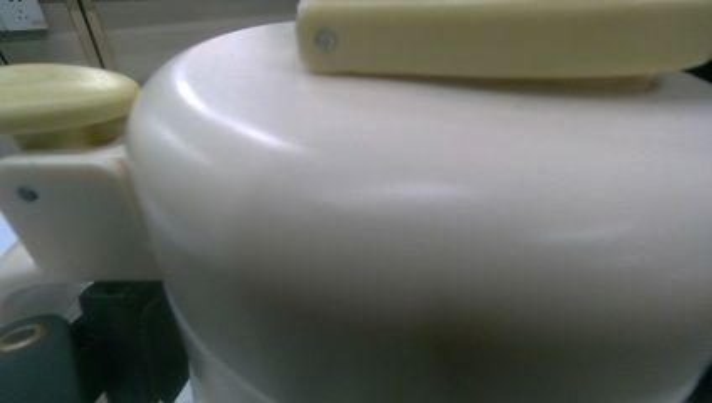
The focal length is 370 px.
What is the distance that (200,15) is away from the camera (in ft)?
3.923

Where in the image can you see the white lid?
[420,219]

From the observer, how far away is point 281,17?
53.07 inches

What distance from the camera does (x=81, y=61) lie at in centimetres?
106.3

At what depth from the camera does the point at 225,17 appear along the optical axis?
1241 mm

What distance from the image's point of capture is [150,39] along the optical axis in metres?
1.146

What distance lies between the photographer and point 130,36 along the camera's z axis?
1113mm
